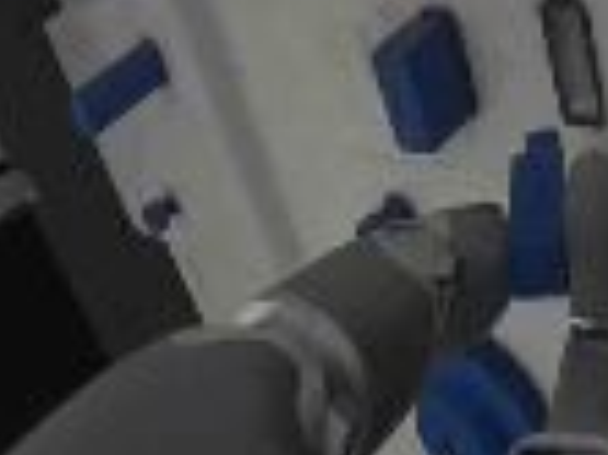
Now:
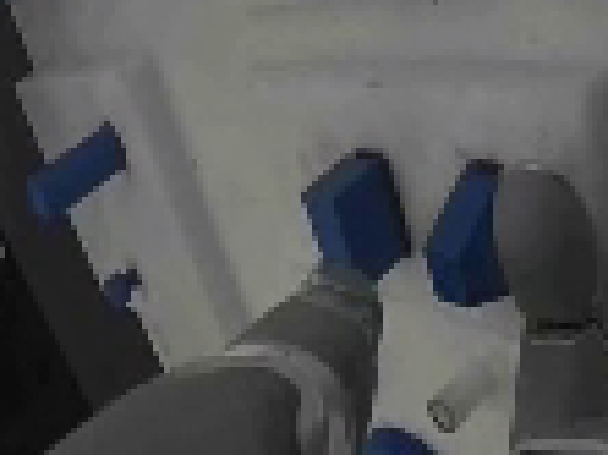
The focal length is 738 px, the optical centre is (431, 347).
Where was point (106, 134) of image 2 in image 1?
[144, 48]
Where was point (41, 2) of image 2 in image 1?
out of view
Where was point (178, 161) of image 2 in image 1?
[220, 67]
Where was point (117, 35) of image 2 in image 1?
out of view
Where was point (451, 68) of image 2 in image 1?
out of view
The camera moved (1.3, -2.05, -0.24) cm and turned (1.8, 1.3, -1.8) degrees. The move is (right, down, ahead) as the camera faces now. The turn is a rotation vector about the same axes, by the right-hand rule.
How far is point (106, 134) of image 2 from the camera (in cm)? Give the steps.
Match in image 1: (144, 48)
Lens distortion: too large to triangulate
Depth by eye ≈ 25.3 cm
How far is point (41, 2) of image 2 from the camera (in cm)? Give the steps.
Match in image 1: out of view, so can't triangulate
Depth by eye ≈ 28.5 cm
